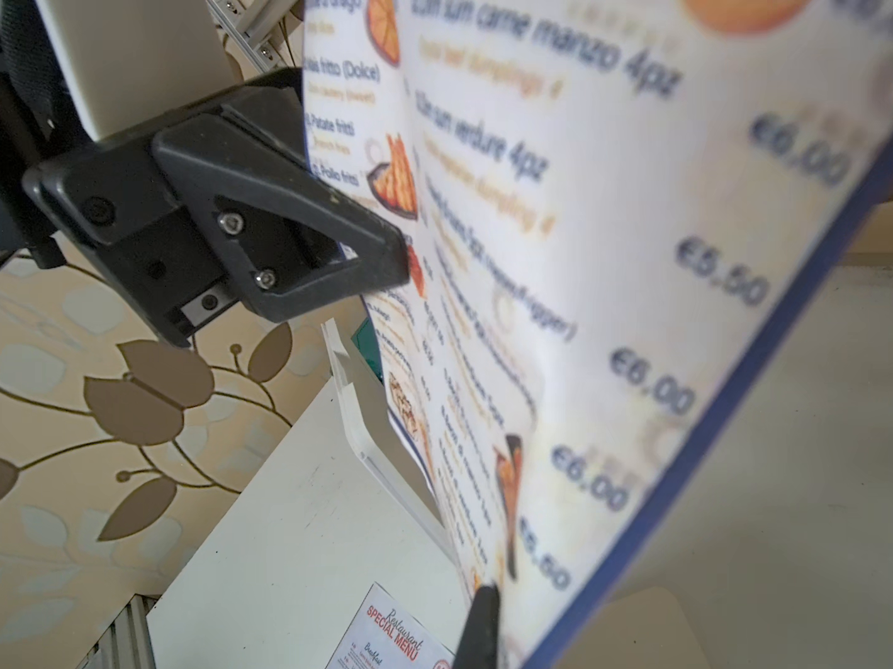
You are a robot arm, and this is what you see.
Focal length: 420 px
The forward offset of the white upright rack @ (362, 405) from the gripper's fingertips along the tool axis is 16.5 cm.
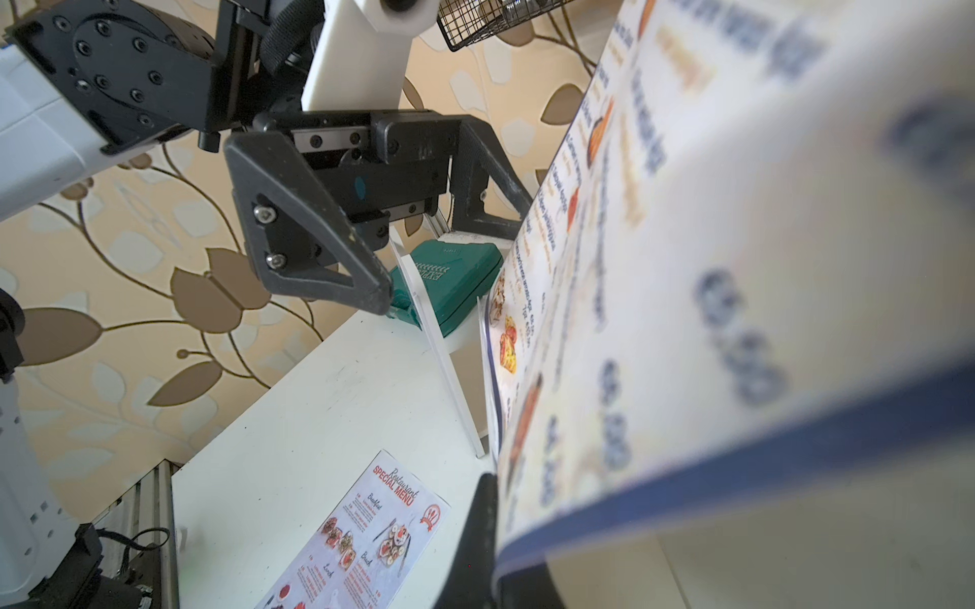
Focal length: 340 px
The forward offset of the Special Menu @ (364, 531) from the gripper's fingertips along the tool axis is 16.5 cm.
